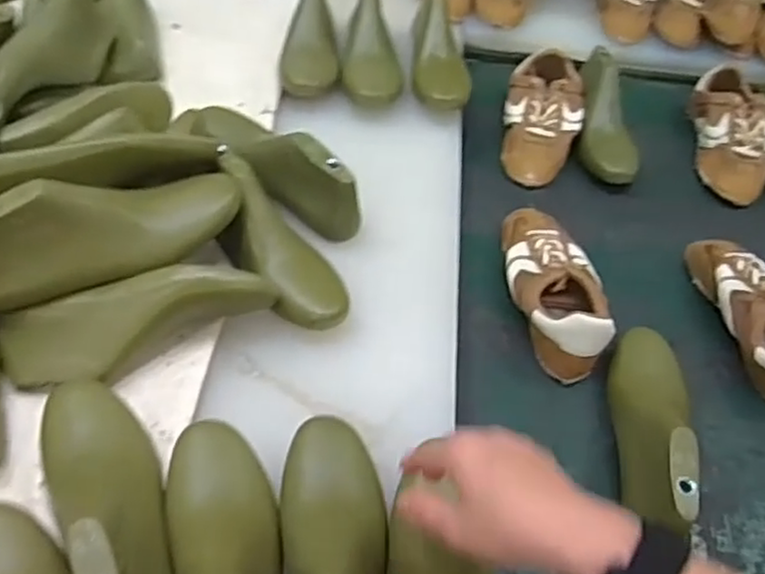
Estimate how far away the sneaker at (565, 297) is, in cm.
74.9
